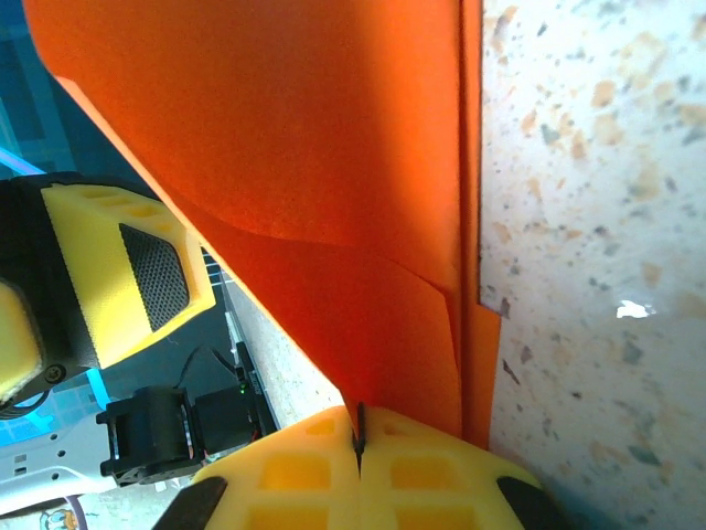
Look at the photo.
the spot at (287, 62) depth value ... 66 mm
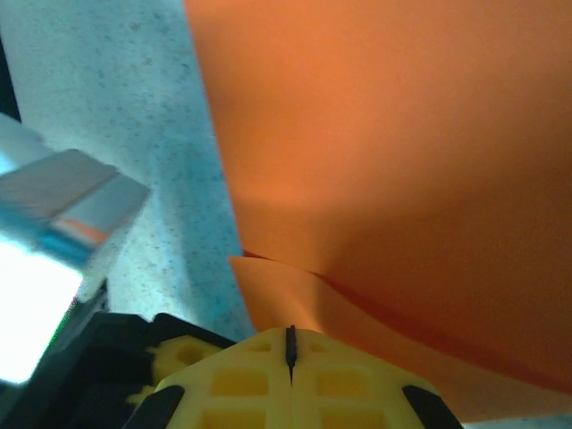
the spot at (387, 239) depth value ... 84 mm
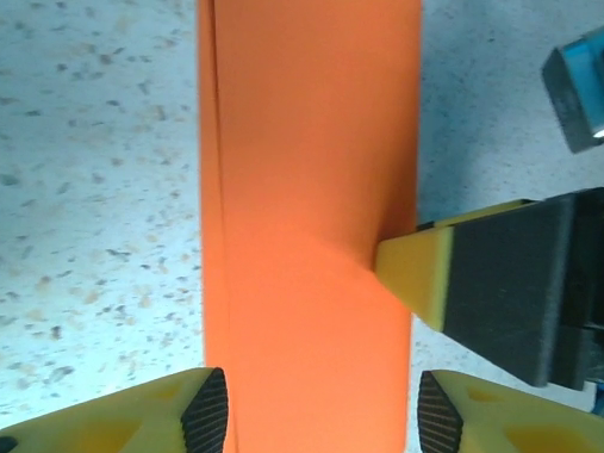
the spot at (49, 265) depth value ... 125 mm
